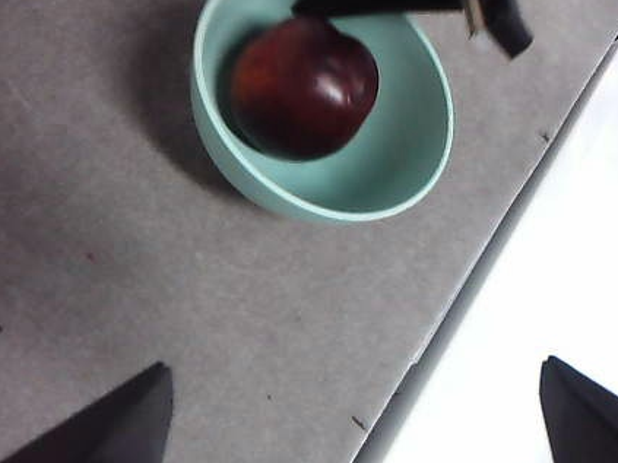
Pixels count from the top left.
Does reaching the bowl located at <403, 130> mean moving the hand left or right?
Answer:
Right
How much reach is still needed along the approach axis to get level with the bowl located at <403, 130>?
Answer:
215 mm
